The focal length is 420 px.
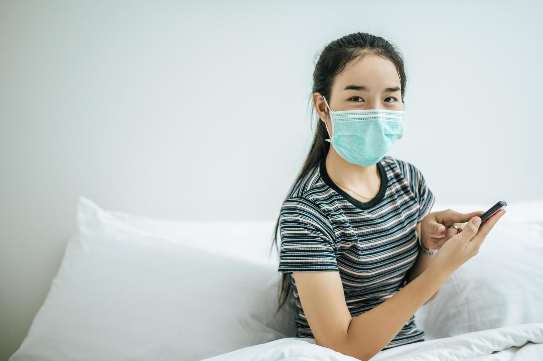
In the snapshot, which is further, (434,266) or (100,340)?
(100,340)

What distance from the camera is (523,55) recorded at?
139 centimetres

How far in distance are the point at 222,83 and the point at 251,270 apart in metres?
0.65

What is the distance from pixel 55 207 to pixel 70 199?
0.06 m

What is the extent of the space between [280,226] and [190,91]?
0.72 meters

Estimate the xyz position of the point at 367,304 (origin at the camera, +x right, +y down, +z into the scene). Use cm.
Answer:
(23, 30, 100)

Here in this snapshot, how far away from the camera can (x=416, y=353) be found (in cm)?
87

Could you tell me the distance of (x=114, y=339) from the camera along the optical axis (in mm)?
1023

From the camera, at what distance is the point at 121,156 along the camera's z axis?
1438 mm

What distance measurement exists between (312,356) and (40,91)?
1.19 m

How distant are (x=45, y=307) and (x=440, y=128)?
4.44ft

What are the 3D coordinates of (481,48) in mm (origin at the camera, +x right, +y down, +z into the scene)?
(707, -447, 1399)

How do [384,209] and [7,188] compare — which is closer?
[384,209]

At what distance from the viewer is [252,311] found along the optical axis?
1.10 m

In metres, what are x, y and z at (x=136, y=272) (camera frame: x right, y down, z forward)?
(-0.37, 0.25, 1.14)

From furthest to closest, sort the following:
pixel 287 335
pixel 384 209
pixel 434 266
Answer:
pixel 287 335 > pixel 384 209 > pixel 434 266

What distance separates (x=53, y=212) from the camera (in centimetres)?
144

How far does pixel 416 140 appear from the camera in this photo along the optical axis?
1463 mm

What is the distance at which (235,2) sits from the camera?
4.53ft

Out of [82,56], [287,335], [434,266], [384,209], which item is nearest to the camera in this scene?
[434,266]

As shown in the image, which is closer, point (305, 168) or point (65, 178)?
point (305, 168)

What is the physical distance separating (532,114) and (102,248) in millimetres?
1465

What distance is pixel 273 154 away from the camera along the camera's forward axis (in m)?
1.48
